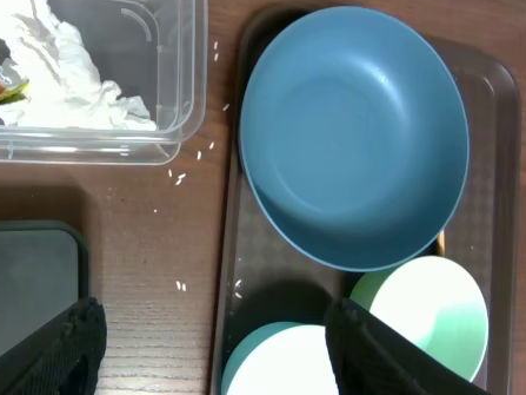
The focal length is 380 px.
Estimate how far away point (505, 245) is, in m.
0.382
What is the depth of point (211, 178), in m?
0.308
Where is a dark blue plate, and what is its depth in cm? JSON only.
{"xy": [355, 137], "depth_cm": 33.9}
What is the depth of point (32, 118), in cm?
22.5
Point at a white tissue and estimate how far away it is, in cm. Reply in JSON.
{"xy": [71, 100], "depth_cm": 23.0}
